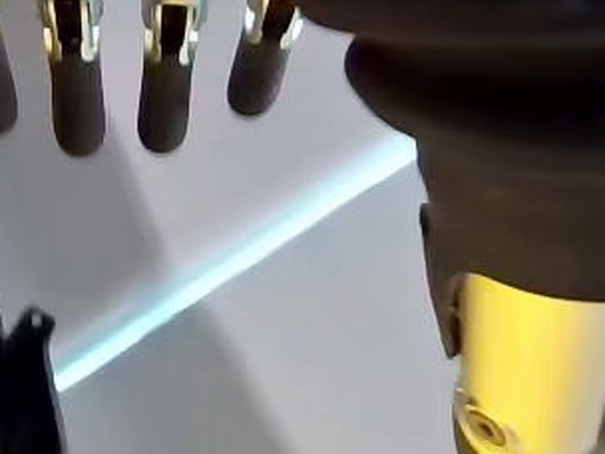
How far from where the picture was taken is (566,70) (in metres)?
0.068

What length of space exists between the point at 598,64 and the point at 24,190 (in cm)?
70.2

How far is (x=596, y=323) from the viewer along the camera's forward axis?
11.5 cm

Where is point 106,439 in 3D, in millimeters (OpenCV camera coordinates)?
(-242, 258, 736)

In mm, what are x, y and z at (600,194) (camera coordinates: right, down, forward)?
(37, -5, 85)

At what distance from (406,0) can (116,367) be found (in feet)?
2.424

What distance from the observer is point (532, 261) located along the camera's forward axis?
10.6 cm

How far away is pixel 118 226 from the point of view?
729 millimetres

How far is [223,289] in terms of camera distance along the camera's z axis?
0.801 meters

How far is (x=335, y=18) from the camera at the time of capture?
7.7 cm

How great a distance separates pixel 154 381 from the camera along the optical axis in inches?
29.98

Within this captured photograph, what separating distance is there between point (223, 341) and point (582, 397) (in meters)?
0.664

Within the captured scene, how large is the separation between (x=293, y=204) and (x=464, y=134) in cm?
77.6

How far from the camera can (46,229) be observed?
0.685 meters

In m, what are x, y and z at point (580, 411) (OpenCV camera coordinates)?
(0.070, 0.047, 0.179)

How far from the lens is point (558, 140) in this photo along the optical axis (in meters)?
0.072
